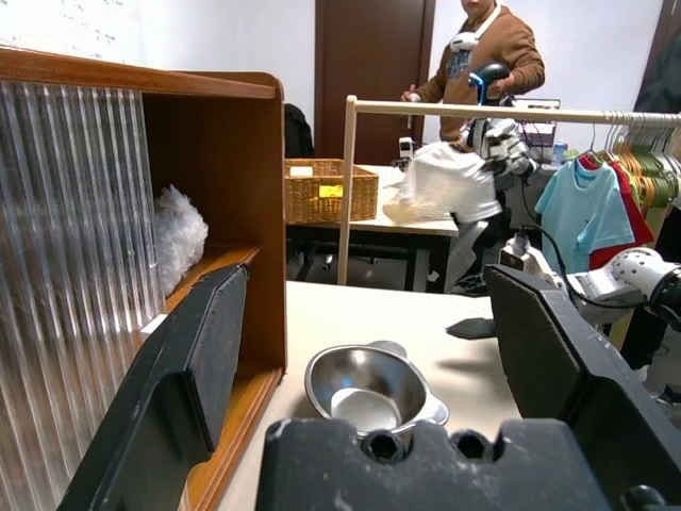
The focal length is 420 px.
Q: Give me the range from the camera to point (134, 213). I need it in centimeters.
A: 21.9
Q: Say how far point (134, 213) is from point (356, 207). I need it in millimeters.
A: 1077
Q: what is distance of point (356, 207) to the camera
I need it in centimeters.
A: 127.6
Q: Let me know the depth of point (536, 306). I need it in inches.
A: 3.4
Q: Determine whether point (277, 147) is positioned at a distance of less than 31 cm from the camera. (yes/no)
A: No
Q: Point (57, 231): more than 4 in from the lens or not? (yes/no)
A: Yes
